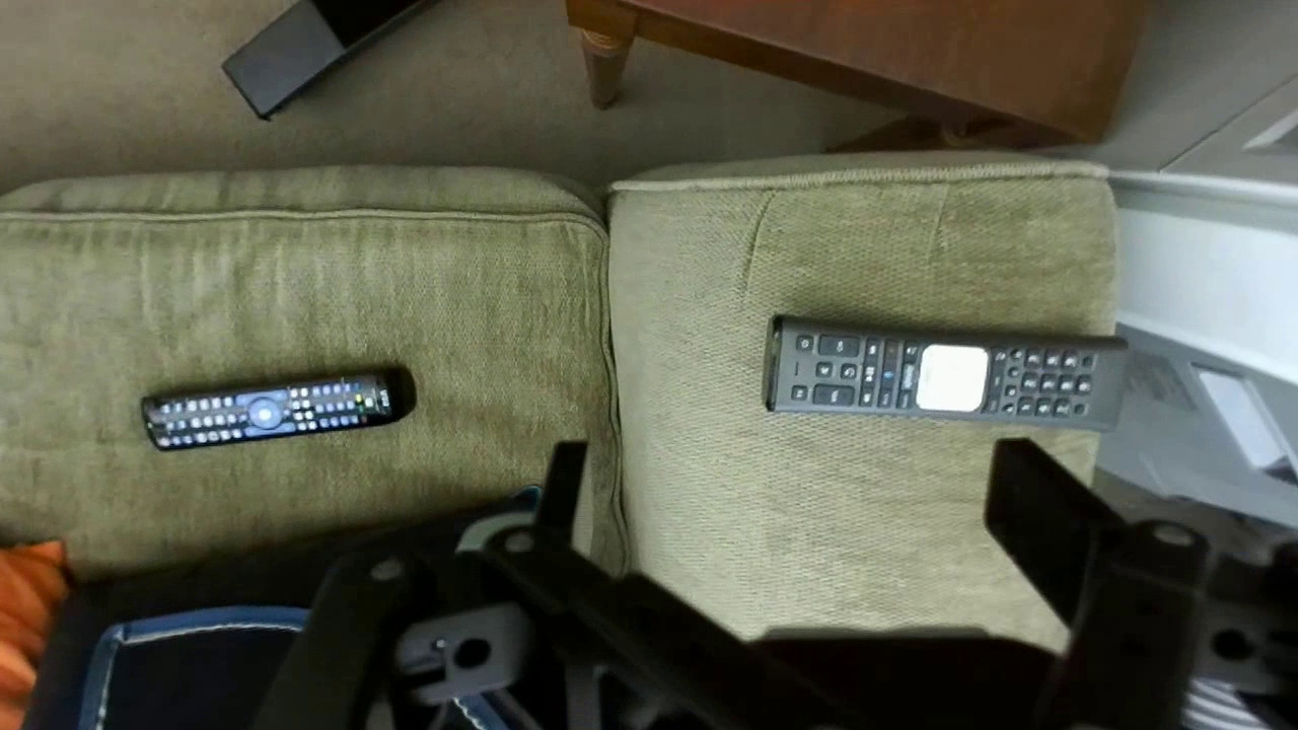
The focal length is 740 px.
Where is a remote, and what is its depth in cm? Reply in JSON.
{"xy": [1042, 381], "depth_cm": 38.5}
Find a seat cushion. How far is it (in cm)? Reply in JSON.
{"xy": [804, 515], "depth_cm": 44.4}
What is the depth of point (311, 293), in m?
0.613
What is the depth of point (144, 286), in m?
0.603
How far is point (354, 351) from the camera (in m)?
0.624
